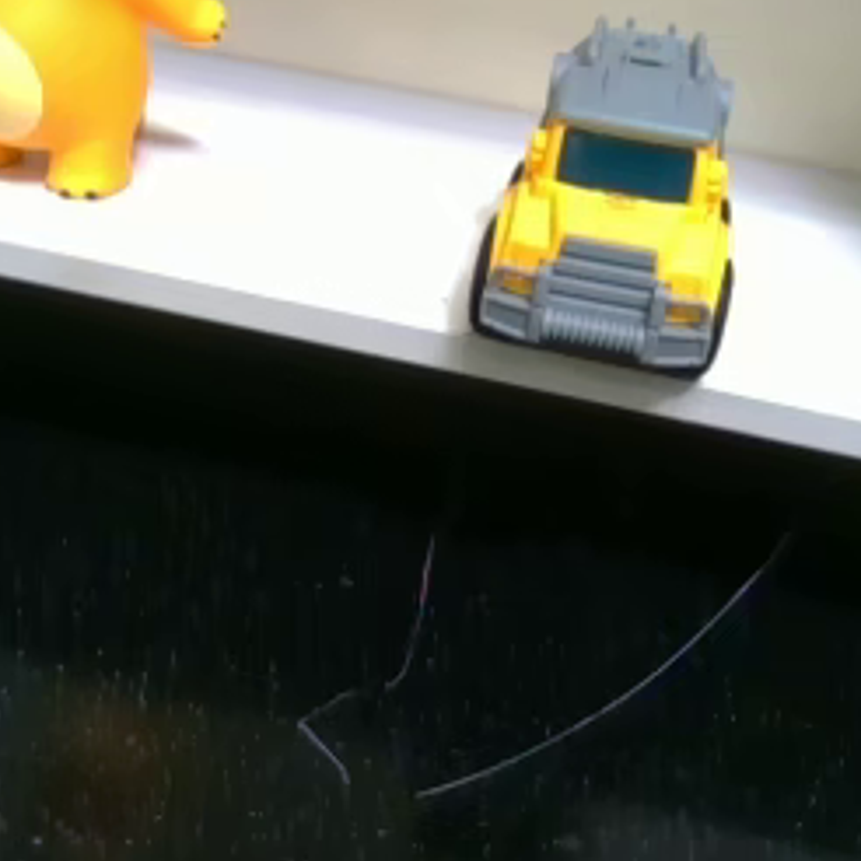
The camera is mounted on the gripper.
> Any idea how wide the yellow toy truck is?
Approximately 0.052 m.
> please estimate depth for the yellow toy truck
Depth: 0.264 m.
